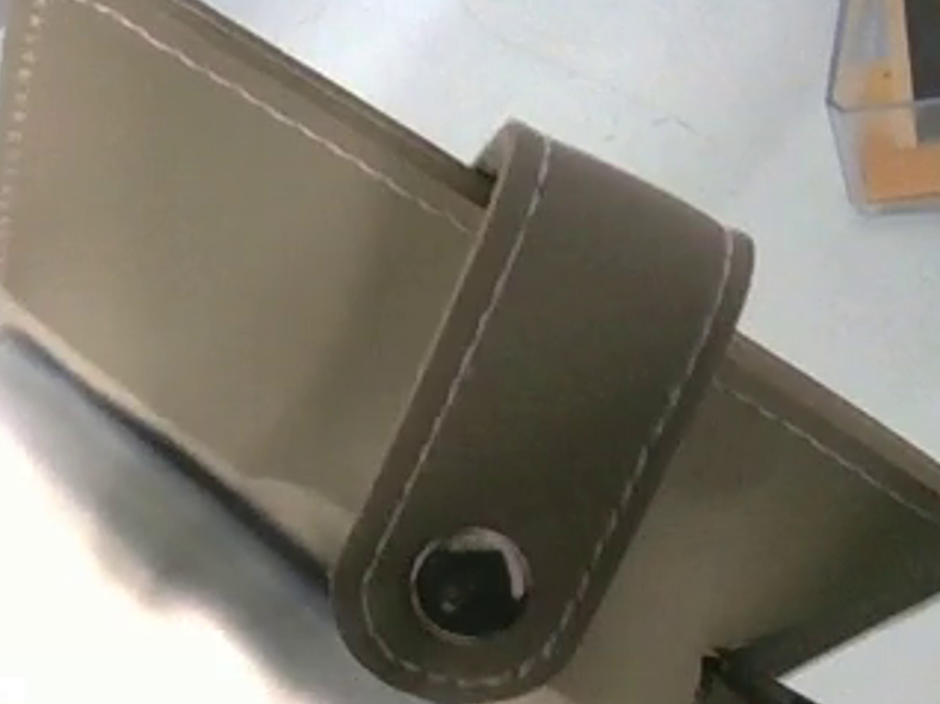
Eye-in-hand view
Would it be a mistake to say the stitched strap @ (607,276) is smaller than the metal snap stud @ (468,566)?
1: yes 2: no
1
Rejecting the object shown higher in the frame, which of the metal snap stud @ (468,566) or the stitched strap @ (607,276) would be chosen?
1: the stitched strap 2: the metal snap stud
2
